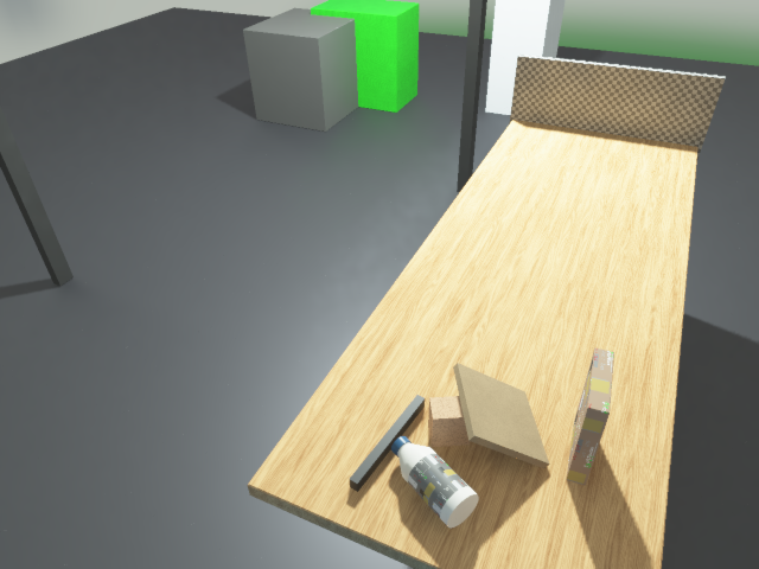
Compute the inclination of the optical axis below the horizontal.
about 38°
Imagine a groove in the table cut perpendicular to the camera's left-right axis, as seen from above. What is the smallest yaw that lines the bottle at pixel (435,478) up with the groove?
about 36°
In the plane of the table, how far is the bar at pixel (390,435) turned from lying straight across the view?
about 56°
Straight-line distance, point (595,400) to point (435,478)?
about 24 centimetres
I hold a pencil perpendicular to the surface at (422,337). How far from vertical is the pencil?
about 0°
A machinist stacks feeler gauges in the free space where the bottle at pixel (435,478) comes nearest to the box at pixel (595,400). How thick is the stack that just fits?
about 15 centimetres
